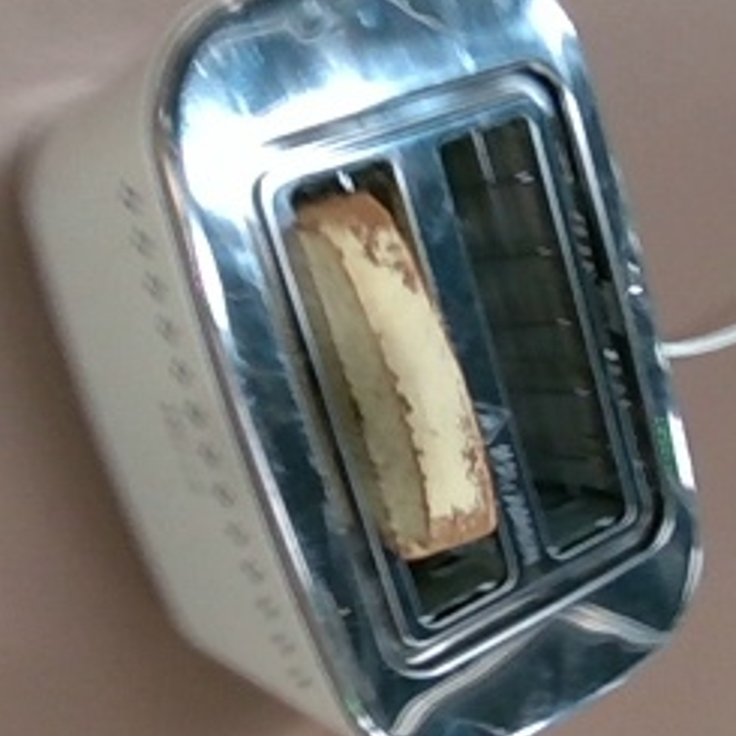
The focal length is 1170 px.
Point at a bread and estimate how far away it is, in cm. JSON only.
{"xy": [419, 461], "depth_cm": 33.5}
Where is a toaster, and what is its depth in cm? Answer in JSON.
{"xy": [386, 100], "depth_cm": 33.7}
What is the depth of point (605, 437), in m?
0.398
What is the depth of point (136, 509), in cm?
47.3
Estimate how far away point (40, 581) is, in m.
0.477
